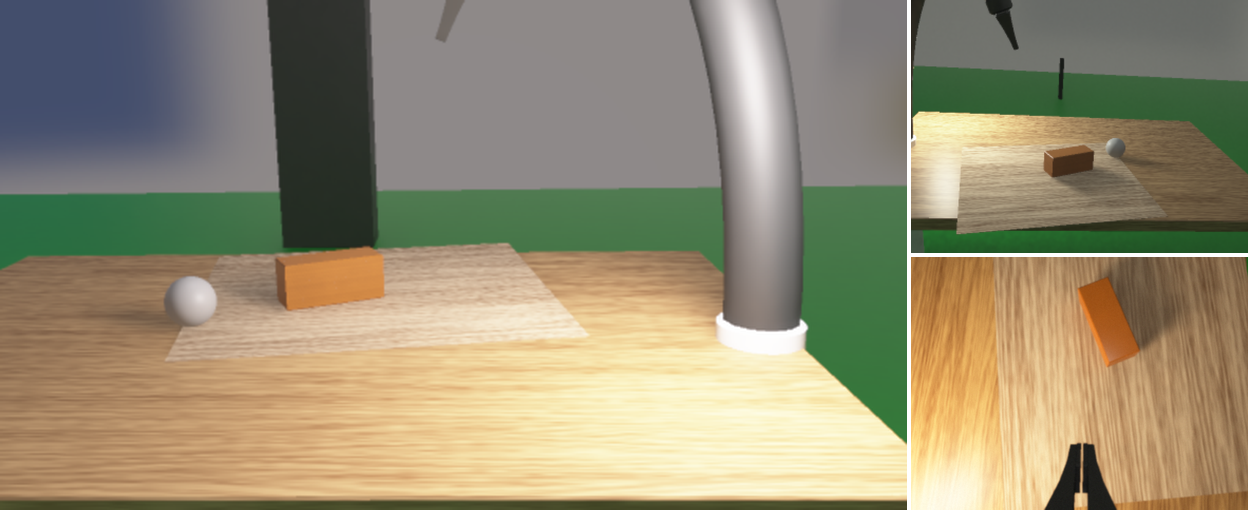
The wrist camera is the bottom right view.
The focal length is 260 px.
tool tip to the block along axis:
285mm.
the block alignment move from the gripper's centerline:
Right: 35mm and up: 32mm.
